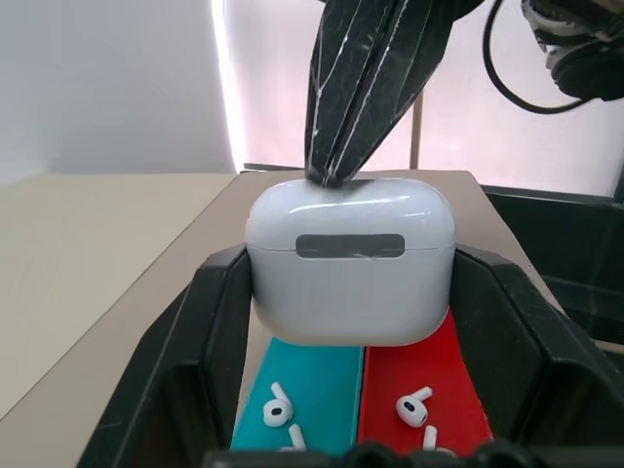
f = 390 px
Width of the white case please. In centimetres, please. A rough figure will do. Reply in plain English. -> Side to side, the width of the white case is about 5 centimetres.
